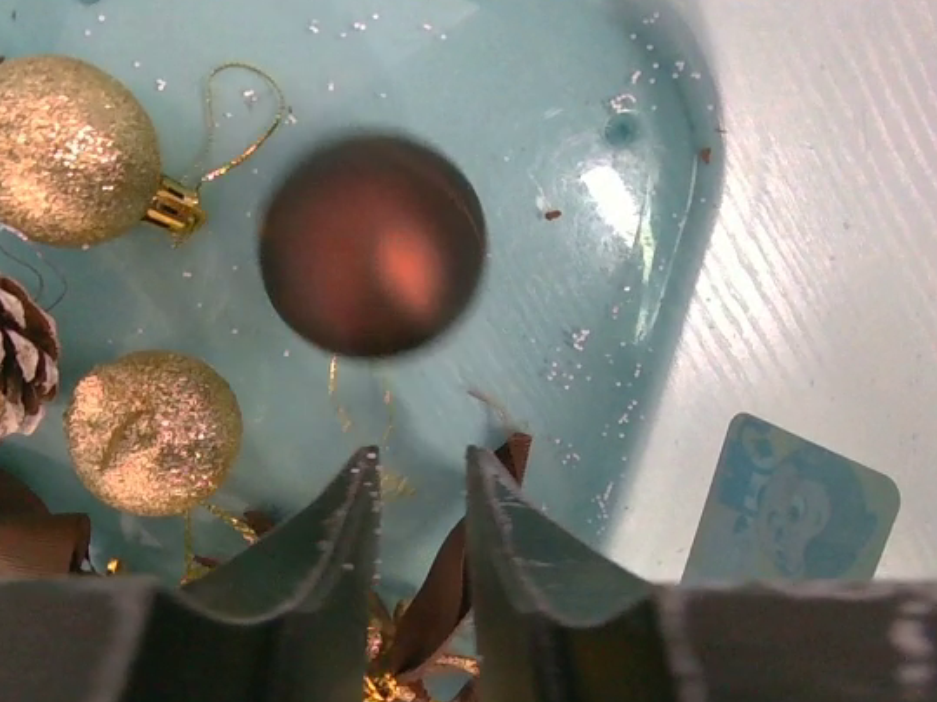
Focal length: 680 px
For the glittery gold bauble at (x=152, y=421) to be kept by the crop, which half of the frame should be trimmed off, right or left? right
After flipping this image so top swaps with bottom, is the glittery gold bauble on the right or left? left
